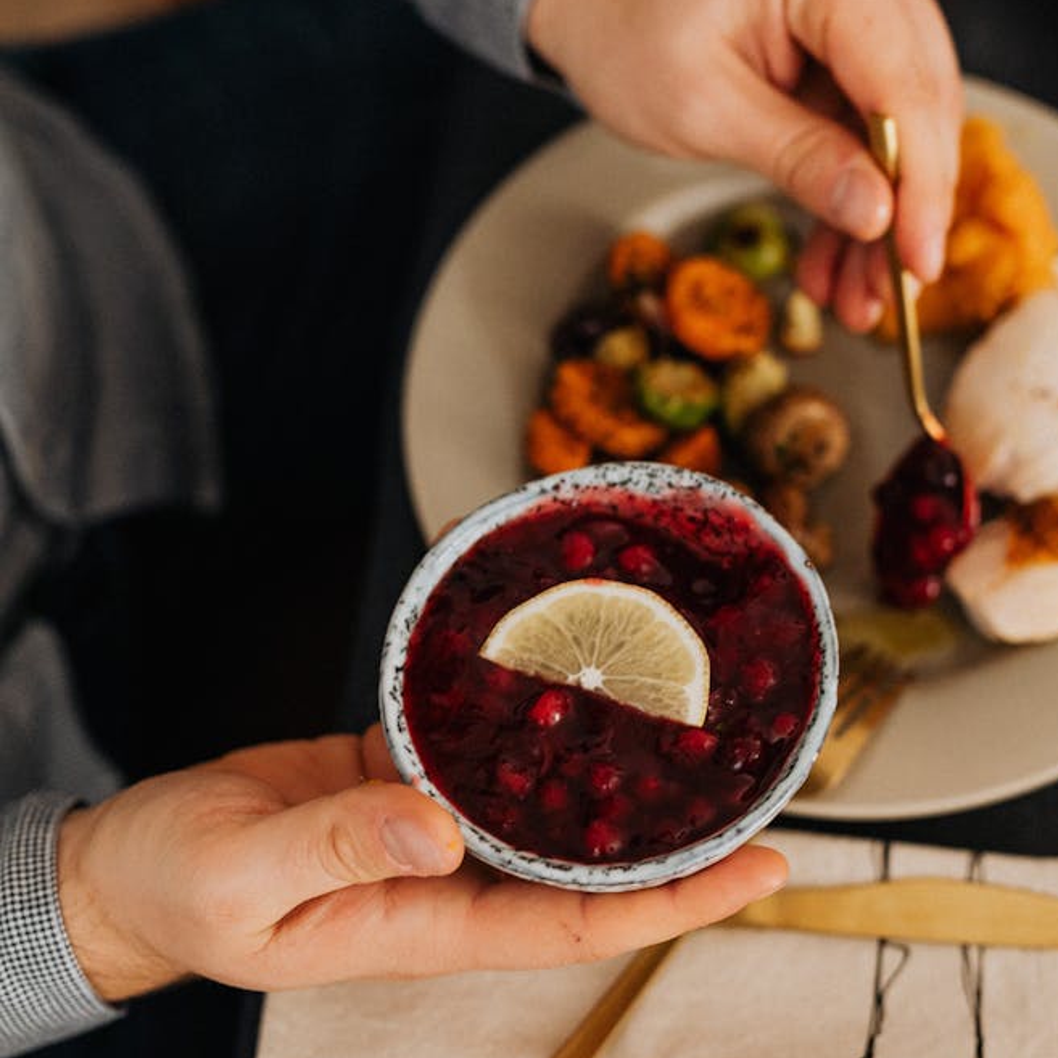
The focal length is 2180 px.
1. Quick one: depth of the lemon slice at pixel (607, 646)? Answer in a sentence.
I'd estimate 57.3 centimetres.
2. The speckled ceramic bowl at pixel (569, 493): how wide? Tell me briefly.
About 11.4 centimetres across.
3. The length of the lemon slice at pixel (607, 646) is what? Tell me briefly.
Somewhere around 5.6 centimetres.
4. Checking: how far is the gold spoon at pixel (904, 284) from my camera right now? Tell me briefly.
Approximately 67.6 centimetres.
